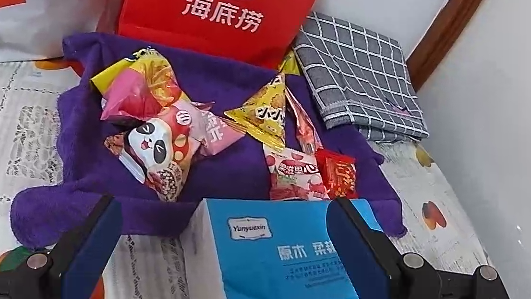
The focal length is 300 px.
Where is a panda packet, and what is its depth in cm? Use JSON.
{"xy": [159, 152], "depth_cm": 20.4}
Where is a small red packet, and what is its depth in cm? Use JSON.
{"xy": [338, 169], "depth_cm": 30.1}
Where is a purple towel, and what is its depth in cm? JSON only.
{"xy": [44, 212], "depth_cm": 15.1}
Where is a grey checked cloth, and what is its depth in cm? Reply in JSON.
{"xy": [356, 74], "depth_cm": 45.8}
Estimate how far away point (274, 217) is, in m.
0.181
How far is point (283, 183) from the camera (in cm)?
26.4
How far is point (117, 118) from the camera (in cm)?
21.4
